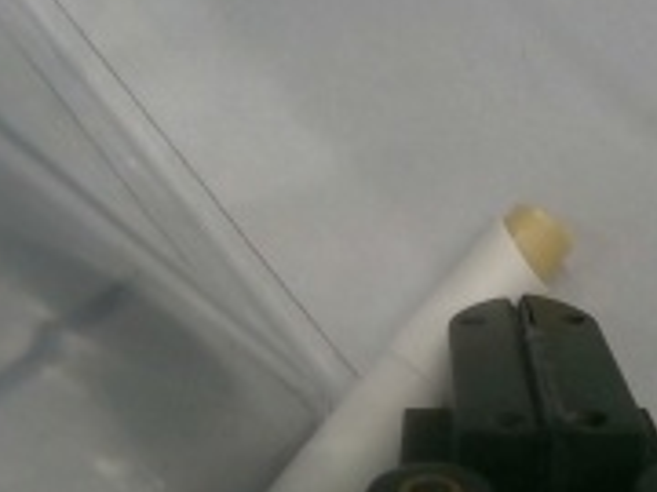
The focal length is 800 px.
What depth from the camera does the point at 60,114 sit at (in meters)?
0.149

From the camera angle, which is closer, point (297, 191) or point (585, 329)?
point (585, 329)

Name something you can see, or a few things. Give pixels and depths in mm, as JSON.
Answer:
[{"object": "white pen", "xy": [403, 406], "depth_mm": 91}]

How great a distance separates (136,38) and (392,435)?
9.4 cm

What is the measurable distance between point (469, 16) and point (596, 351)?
0.242 ft

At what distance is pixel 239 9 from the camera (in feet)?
0.487

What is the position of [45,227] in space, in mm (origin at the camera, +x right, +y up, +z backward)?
(-46, 3, -141)

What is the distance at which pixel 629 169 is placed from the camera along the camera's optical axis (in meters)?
0.118

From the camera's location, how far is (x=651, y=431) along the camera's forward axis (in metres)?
0.073

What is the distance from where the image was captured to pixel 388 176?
0.128 meters

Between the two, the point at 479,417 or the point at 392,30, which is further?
the point at 392,30

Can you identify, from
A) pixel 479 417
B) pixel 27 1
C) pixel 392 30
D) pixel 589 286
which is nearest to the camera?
pixel 479 417

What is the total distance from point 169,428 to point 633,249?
7.4cm

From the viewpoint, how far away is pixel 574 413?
72mm

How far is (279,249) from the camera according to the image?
12.8 cm

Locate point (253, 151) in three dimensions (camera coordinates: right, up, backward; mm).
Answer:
(-12, 15, -136)

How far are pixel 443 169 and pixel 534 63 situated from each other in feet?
0.078

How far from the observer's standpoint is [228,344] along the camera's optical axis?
0.408ft
